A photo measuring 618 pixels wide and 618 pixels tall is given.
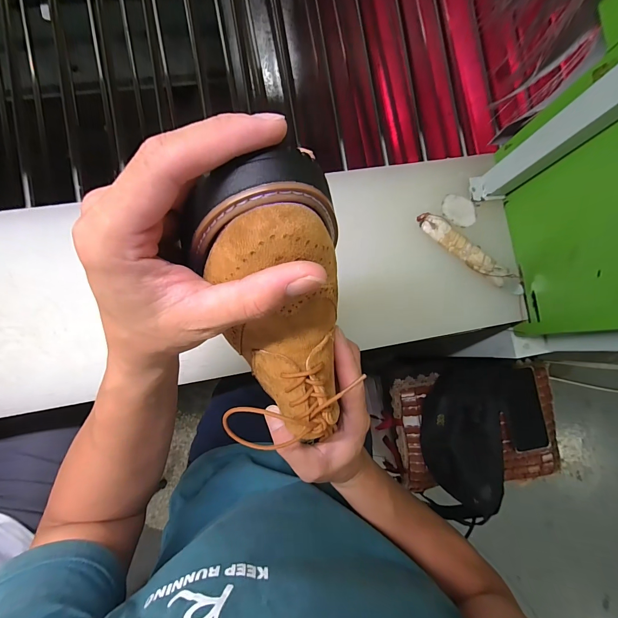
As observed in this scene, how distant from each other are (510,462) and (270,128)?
783 mm

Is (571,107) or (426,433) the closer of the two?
(571,107)

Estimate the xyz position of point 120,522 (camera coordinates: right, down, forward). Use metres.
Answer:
(-0.175, 0.199, 0.281)

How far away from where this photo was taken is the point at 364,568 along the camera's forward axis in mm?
259

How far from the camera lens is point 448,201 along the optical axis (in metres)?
0.46

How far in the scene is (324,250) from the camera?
6.92 inches

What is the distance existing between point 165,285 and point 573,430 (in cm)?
157.3

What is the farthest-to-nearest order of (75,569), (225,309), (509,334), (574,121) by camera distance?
(509,334) → (574,121) → (75,569) → (225,309)

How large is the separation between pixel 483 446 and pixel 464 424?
4.5 cm

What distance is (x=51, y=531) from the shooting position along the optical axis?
256 millimetres

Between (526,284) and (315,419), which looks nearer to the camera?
(315,419)

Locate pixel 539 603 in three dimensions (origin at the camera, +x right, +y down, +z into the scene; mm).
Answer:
(888, 1135, 1190)

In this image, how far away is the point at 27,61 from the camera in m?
0.65

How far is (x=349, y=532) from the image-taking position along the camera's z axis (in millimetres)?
296

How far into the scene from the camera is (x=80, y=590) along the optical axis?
20.8 centimetres

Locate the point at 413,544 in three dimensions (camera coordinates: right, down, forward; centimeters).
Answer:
(11.0, 25.1, 32.8)

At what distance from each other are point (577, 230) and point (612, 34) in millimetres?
173

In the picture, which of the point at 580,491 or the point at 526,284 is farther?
the point at 580,491

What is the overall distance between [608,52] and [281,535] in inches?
21.05

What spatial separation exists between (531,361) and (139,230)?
0.81 metres

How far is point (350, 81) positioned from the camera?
766 millimetres

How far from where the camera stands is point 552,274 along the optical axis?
42.1 cm

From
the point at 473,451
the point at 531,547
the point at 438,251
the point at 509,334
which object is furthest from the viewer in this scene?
the point at 531,547
